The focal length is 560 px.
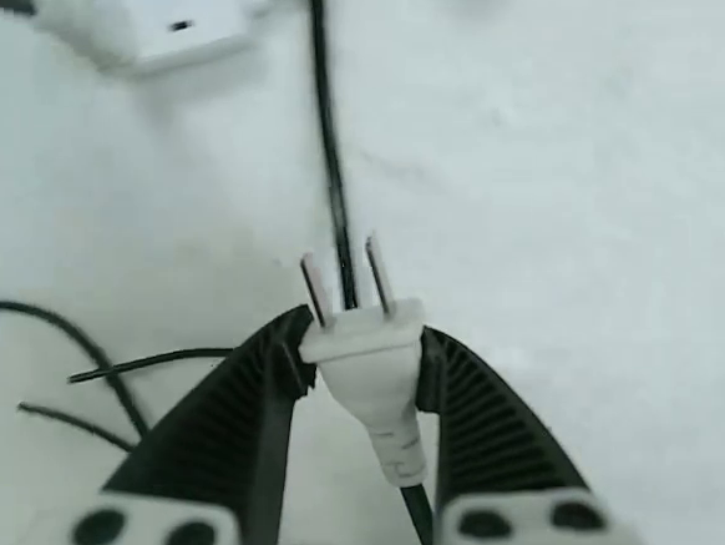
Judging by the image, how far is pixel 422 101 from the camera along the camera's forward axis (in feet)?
0.587

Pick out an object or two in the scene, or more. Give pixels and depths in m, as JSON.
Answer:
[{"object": "socket block", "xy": [175, 10], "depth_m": 0.164}, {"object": "counter", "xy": [597, 155], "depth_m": 0.177}]

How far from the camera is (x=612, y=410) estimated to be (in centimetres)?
21.3

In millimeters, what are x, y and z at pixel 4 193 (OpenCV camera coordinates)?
(-138, -30, 219)

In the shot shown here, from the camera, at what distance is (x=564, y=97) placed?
172 mm

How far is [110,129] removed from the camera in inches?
7.93

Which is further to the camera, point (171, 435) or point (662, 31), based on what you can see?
point (662, 31)

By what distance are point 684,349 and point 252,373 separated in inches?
6.28

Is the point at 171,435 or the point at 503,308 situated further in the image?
the point at 503,308

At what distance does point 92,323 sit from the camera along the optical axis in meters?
0.237

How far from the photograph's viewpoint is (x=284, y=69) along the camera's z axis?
18.2cm

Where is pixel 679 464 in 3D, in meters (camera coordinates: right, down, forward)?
(0.121, 0.073, 0.218)

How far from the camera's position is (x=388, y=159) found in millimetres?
188

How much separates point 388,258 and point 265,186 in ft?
0.166

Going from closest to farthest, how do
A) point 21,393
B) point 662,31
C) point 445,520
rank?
point 445,520
point 662,31
point 21,393

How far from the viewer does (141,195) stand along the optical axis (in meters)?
0.210

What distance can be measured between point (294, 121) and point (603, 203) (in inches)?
4.12

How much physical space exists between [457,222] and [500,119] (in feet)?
0.120
